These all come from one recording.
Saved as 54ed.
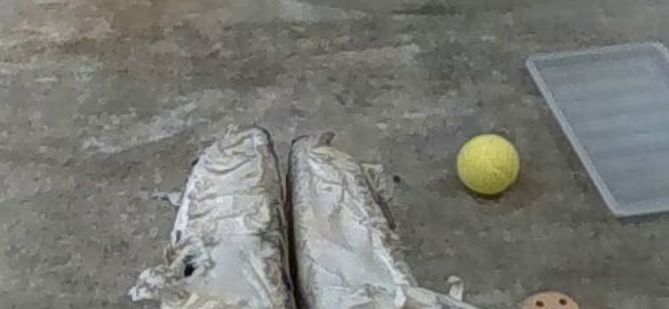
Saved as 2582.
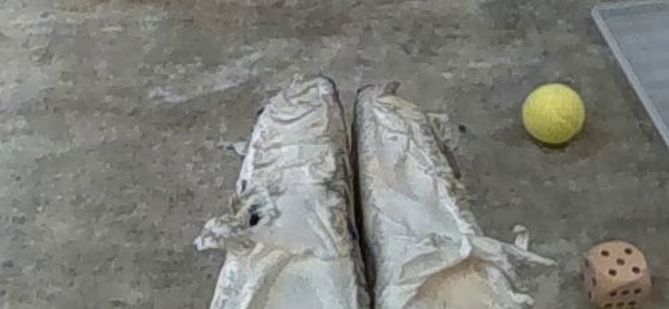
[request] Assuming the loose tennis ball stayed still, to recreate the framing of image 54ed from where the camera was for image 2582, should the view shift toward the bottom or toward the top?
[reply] toward the top
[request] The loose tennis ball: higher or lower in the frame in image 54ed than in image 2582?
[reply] lower
